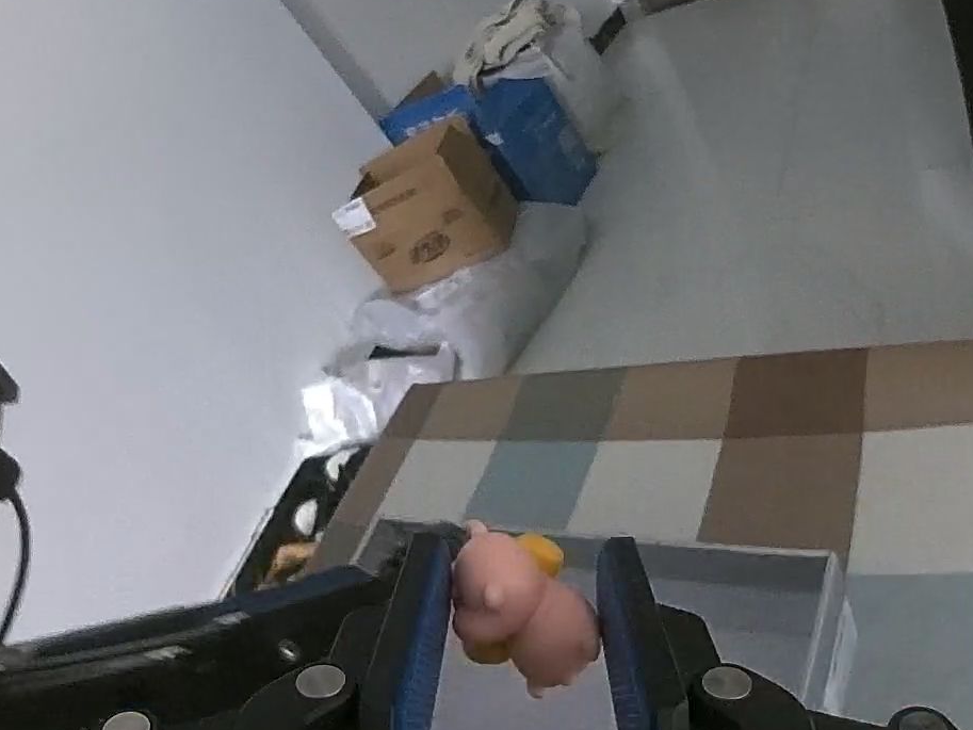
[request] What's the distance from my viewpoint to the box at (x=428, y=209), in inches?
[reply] About 44 inches from the camera.
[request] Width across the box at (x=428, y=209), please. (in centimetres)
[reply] Around 29 centimetres across.
